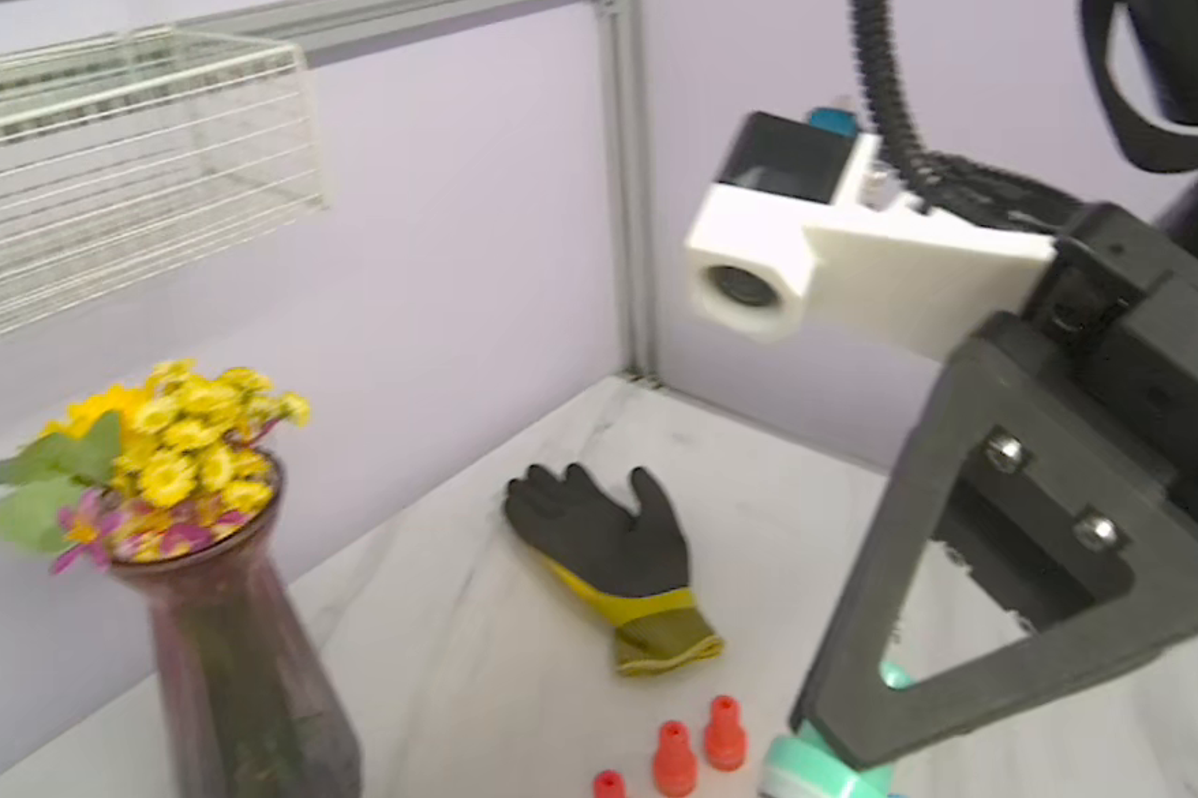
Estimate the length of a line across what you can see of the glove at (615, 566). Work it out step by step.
Actual size ≈ 9.5 cm
Edge pixels: (578, 594), (676, 521)
Size in the image = √((676 - 578)² + (594 - 521)²) = 122 px
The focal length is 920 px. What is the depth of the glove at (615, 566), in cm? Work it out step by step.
Distance from the camera = focal length · actual size / size in the image = 920 · 9.5 / 122 = 71.6 cm
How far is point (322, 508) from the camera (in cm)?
76.0
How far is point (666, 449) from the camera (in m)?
0.86
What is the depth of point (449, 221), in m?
0.79
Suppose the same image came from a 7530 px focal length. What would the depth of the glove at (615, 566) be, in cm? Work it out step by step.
Distance from the camera = focal length · actual size / size in the image = 7530 · 9.5 / 122 = 586.4 cm
